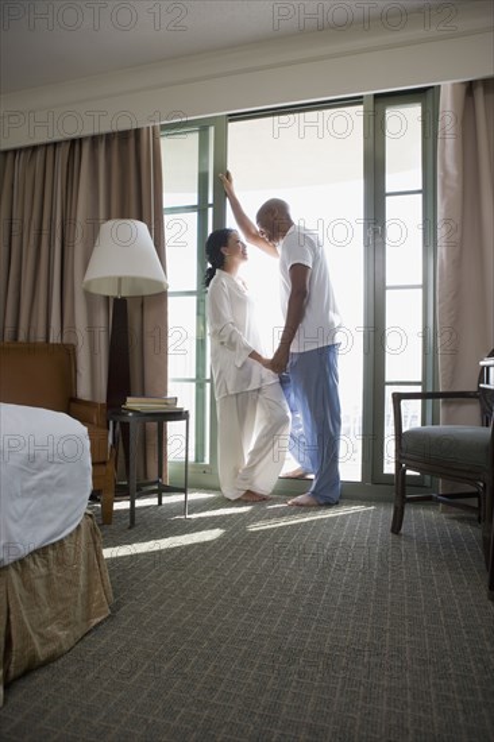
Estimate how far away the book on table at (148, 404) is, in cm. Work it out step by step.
Edge pixels: (122, 407), (182, 407)
Real size ≈ 32.2 cm
Apparent size = 182 - 122 = 60 px
Focal length ≈ 530 px
Depth = focal length × real size / apparent size = 530 × 32.2 / 60 = 284.4 cm
